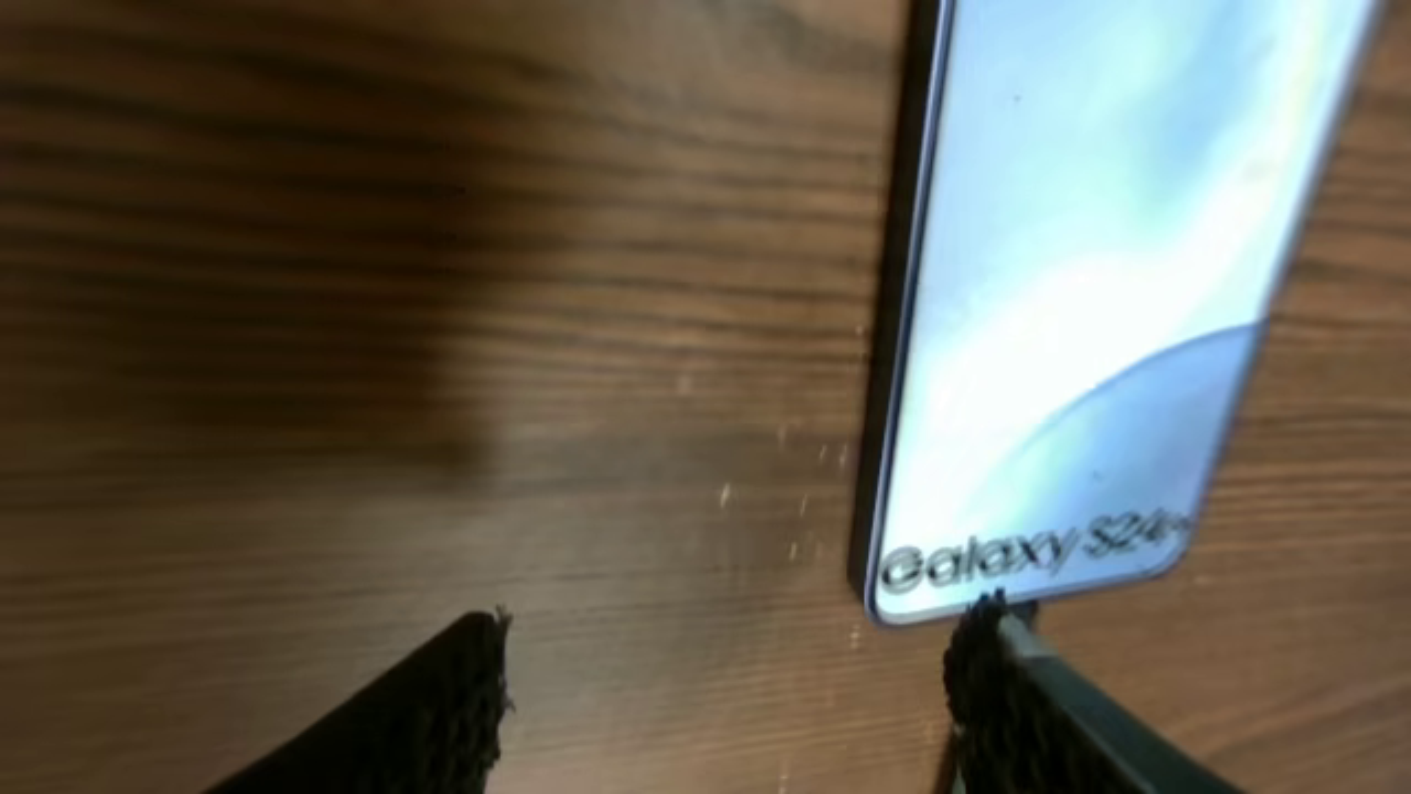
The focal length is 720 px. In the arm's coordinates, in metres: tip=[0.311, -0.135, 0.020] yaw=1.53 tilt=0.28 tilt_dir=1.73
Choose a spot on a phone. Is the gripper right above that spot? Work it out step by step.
Phone: pixel (1114, 133)
Where the gripper would land: (650, 521)
Offset right in the picture ≈ 0.072 m
Offset up in the picture ≈ 0.063 m
Picture right, in the arm's axes = (cos(yaw), sin(yaw)) = (cos(1.53), sin(1.53)) = (0.041, 0.999)
Picture up, in the arm's axes = (-sin(yaw), cos(yaw)) = (-0.999, 0.041)
Move = offset right · picture right + offset up · picture up = 0.072 · (0.041, 0.999) + 0.063 · (-0.999, 0.041) = (-0.060, 0.075) m
New position = tip + move = (0.311, -0.135) + (-0.060, 0.075) = (0.251, -0.060) m
Distance to move = √((-0.060)² + 0.075²) = 0.096 m
Lined up (within 0.02 m)? 0.096 ≥ 0.02, so no
